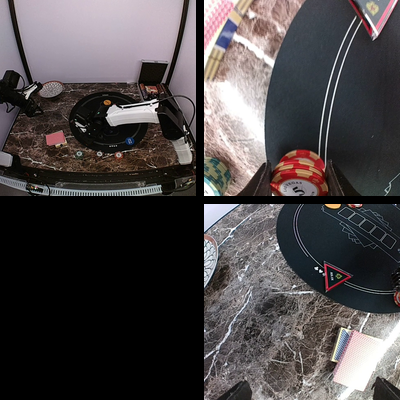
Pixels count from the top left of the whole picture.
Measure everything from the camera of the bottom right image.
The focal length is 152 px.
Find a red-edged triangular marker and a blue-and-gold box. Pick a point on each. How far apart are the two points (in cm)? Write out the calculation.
Red-edged triangular marker: at (335, 277), depth ≈ 30.8 cm
Blue-and-gold box: at (340, 344), depth ≈ 26.6 cm
Gap across the image ≈ 13.1 cm
Depth gap = 30.8 - 26.6 = 4.2 cm
Distance = √(gap across the image² + depth gap²) = √(13.1² + 4.2²) = 13.8 cm
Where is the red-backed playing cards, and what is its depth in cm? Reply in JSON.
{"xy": [359, 360], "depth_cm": 24.5}
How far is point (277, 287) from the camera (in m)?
0.311
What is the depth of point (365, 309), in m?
0.298
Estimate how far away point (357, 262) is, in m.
0.322
